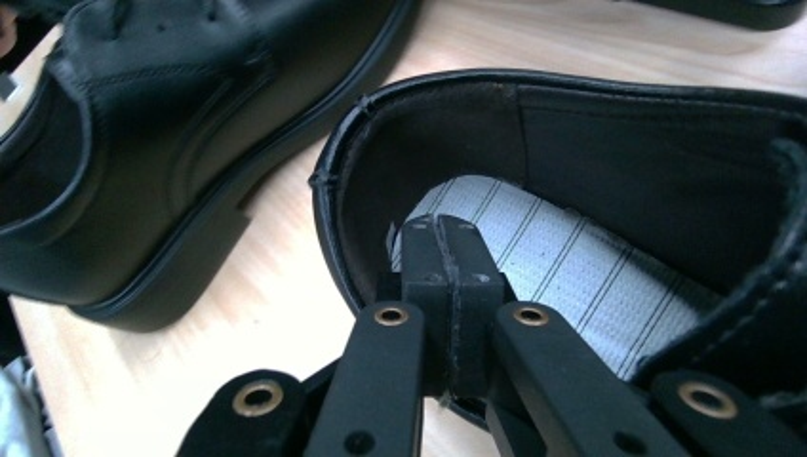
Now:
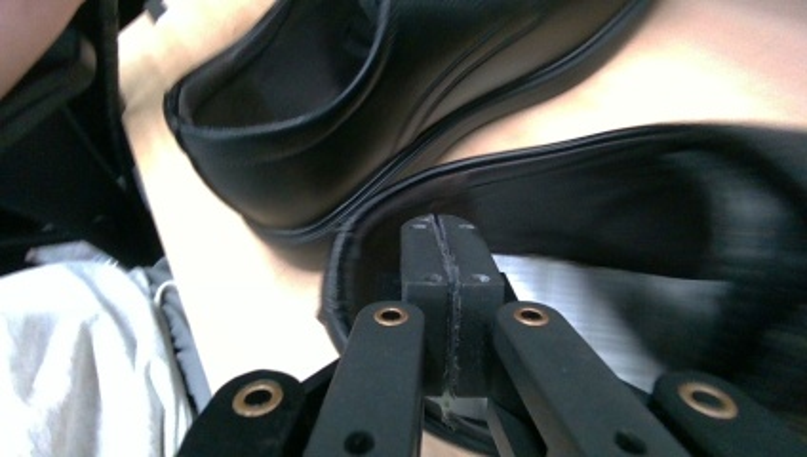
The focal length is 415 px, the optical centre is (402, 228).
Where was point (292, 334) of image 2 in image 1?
[130, 399]
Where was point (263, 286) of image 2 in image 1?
[106, 357]
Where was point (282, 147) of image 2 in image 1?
[31, 242]
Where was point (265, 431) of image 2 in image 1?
on the gripper
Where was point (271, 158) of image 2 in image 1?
[26, 254]
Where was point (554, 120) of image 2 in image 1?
hidden
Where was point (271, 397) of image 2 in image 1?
on the gripper
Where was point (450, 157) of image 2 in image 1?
[253, 201]
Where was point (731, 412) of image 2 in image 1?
on the gripper
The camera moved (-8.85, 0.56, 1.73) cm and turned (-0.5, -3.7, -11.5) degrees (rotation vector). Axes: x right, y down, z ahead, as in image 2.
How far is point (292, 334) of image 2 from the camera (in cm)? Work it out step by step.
Same point in image 1: (130, 399)
Lens distortion: small
Without the rotation = (130, 399) rotated by (0.5, 3.7, 11.5) degrees = (141, 335)
Disparity in x = 141 - 292 = -151 px
Pixels from centre = 141 - 402 = -261 px
Depth = (focal length * move right - pixels from centre * move ahead) / disparity = (415 * (-8.85) - (-261) * 1.73) / (-151) = (-3672.75 - (-451.53)) / (-151) = -3221.22 / (-151) = 21.3 cm
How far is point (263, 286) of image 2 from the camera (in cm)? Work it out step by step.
Same point in image 1: (106, 357)
Lens distortion: small
Without the rotation = (106, 357) rotated by (0.5, 3.7, 11.5) degrees = (127, 291)
Disparity in x = 127 - 263 = -136 px
Pixels from centre = 127 - 402 = -275 px
Depth = (focal length * move right - pixels from centre * move ahead) / disparity = (415 * (-8.85) - (-275) * 1.73) / (-136) = (-3672.75 - (-475.75)) / (-136) = -3197 / (-136) = 23.5 cm
